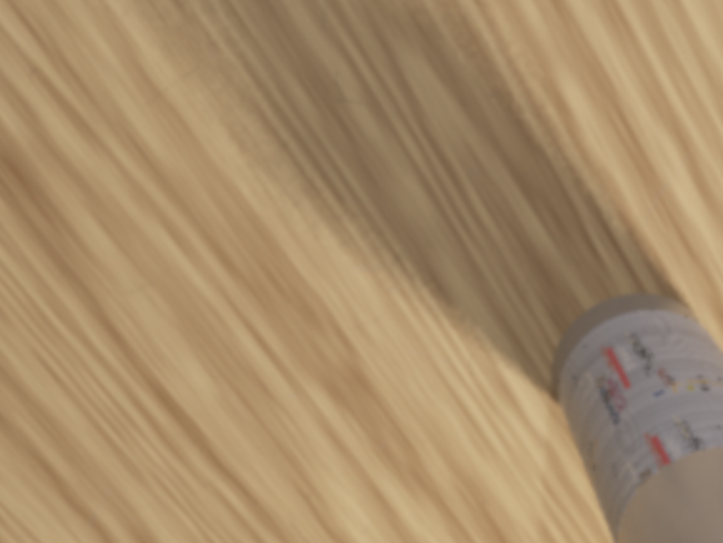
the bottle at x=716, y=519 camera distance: 0.30 m
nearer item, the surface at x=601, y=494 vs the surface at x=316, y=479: The surface at x=601, y=494
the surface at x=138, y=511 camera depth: 0.46 m
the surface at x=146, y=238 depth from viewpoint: 0.41 m
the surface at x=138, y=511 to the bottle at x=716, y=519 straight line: 0.25 m
